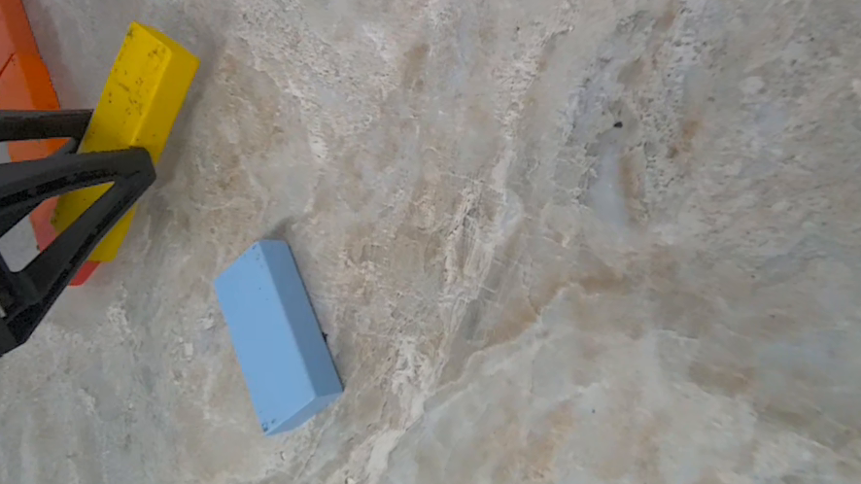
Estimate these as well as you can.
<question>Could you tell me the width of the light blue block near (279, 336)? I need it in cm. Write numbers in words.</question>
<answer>three centimetres</answer>
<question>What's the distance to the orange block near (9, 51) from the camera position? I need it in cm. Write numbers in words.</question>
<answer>thirty-four centimetres</answer>
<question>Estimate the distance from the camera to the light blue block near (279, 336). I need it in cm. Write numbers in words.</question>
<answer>twenty-three centimetres</answer>
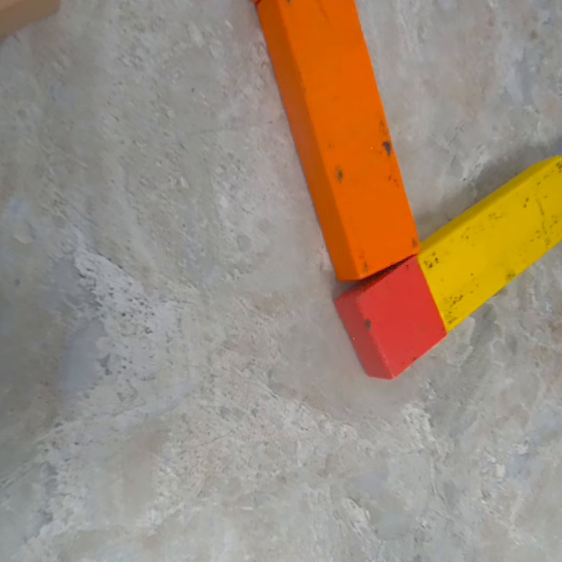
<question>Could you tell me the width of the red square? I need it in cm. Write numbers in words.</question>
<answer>three centimetres</answer>
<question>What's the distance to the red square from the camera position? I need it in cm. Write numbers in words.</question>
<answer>seventeen centimetres</answer>
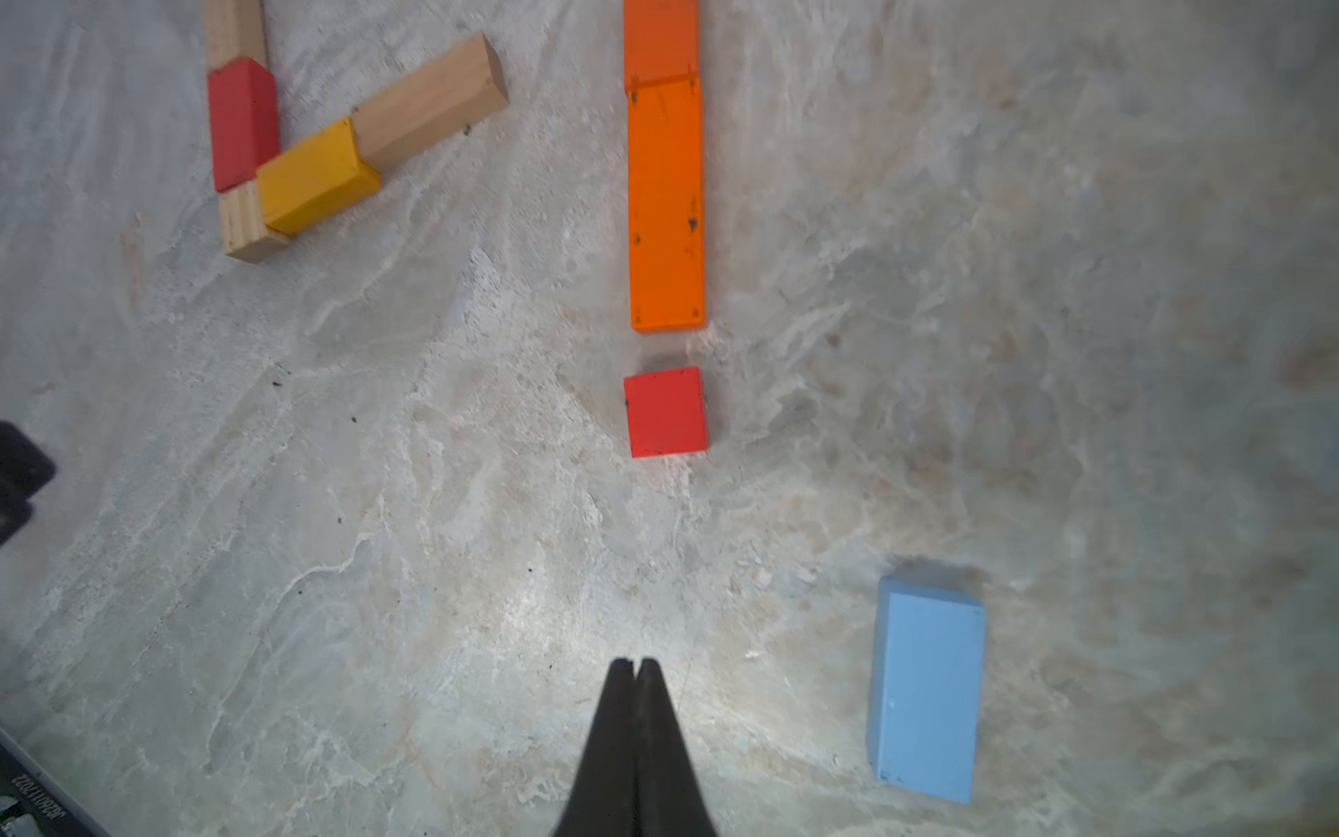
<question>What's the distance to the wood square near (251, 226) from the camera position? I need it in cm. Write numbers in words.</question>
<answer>twenty-four centimetres</answer>
